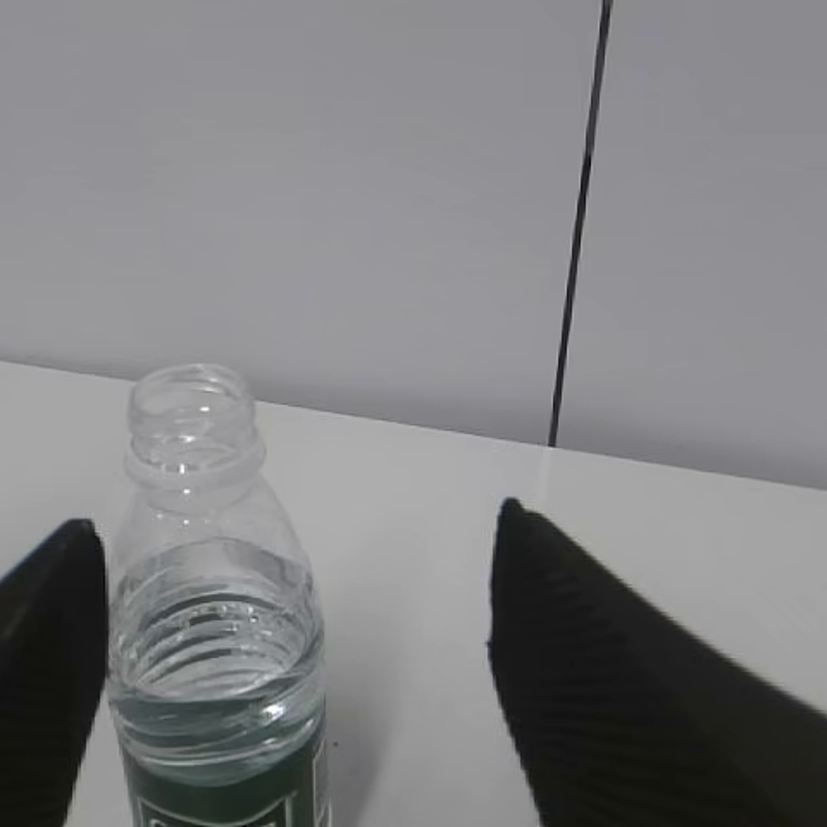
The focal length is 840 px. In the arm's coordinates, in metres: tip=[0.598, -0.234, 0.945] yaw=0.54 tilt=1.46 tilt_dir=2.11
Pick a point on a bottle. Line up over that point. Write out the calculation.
Bottle: at (216, 676)
Going straight down, the gripper lands: below the picture
Error right in the picture ≈ -0.020 m
Error up in the picture ≈ 0.055 m
Picture right, in the arm's axes = (cos(yaw), sin(yaw)) = (cos(0.54), sin(0.54)) = (0.858, 0.514)
Picture up, in the arm's axes = (-sin(yaw), cos(yaw)) = (-0.514, 0.858)
Move = error right × picture right + error up × picture up = -0.020 × (0.858, 0.514) + 0.055 × (-0.514, 0.858) = (-0.045, 0.037) m
New position = tip + move = (0.598, -0.234) + (-0.045, 0.037) = (0.553, -0.197) m
Distance to move = √((-0.045)² + 0.037²) = 0.058 m
Already lined up (within 0.02 m)? 0.058 ≥ 0.02, so no
